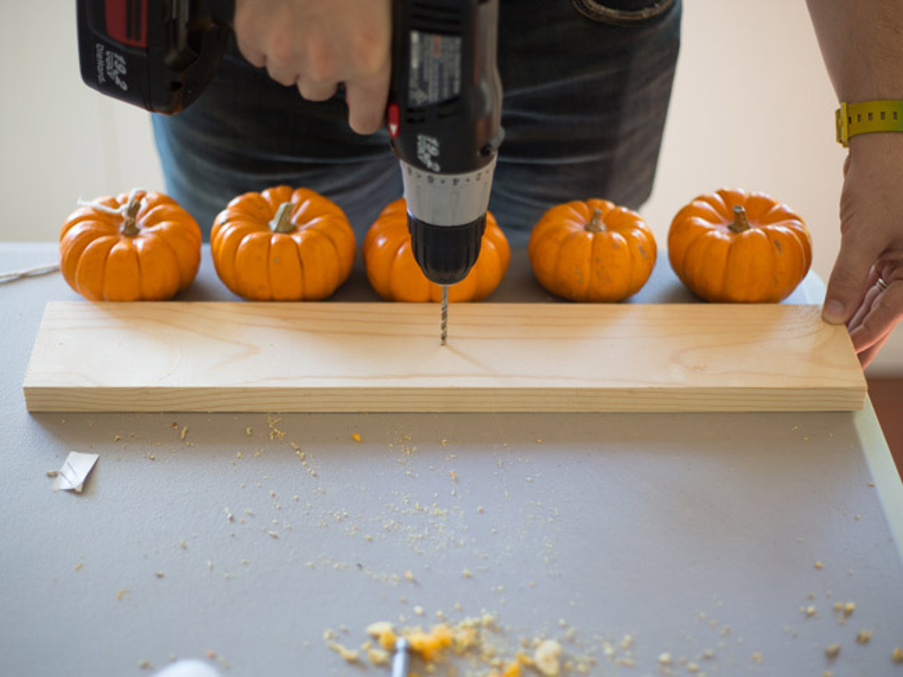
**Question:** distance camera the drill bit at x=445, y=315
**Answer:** 77.3 centimetres

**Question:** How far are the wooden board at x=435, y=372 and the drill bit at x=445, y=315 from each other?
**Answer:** 3.8 centimetres

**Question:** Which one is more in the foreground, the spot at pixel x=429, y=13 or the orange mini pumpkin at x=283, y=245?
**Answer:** the spot at pixel x=429, y=13

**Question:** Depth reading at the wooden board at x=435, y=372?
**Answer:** 75.5 centimetres

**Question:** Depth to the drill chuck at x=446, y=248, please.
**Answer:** 70.1 centimetres

